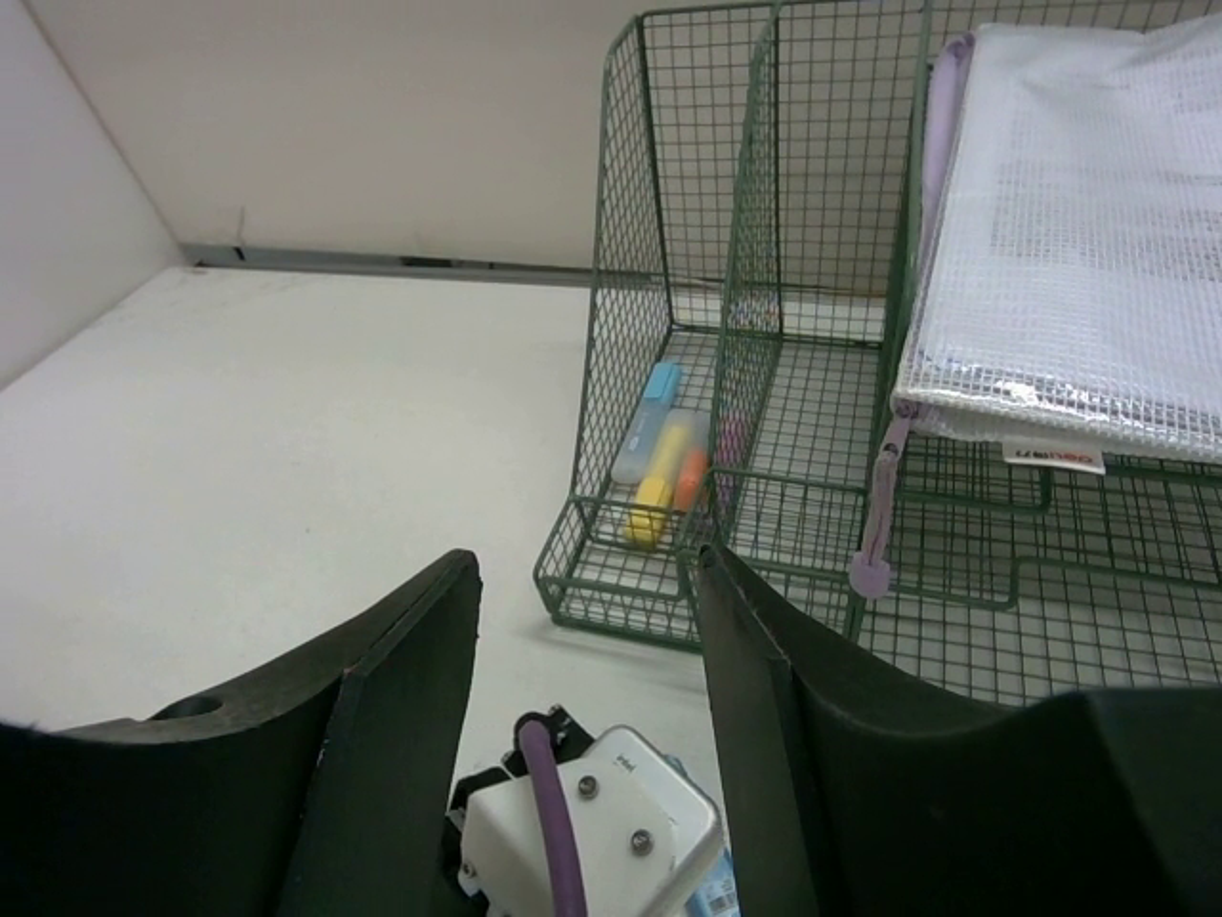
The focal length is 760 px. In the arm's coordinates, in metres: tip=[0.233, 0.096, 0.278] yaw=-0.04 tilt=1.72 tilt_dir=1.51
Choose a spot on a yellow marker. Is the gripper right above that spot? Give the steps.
Yellow marker: at (646, 524)
Spot straight below the gripper: (641, 756)
Gap right in the image ≈ -0.010 m
Gap up in the image ≈ 0.233 m
Image right, in the arm's axes = (cos(yaw), sin(yaw)) = (cos(-0.04), sin(-0.04)) = (0.999, -0.040)
Image up, in the arm's axes = (-sin(yaw), cos(yaw)) = (0.040, 0.999)
Move = gap right × image right + gap up × image up = -0.010 × (0.999, -0.040) + 0.233 × (0.040, 0.999) = (-0.001, 0.233) m
Goal = tip + move = (0.233, 0.096) + (-0.001, 0.233) = (0.232, 0.329) m
Length of the move = √((-0.001)² + 0.233²) = 0.233 m
Lined up (within 0.02 m)? 0.233 ≥ 0.02, so no
